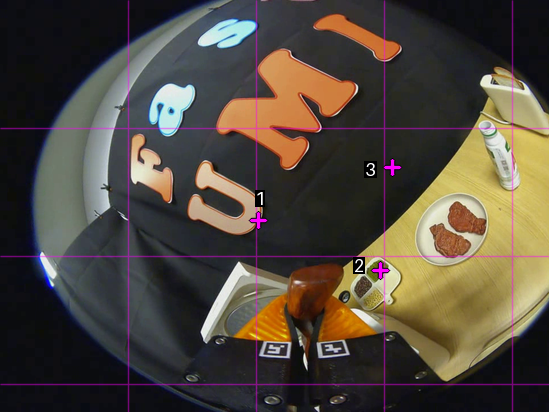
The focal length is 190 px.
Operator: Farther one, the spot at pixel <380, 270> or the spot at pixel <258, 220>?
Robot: the spot at pixel <258, 220>
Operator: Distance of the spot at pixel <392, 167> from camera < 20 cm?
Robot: no
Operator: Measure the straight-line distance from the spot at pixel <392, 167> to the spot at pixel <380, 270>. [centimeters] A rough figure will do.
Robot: 39 cm
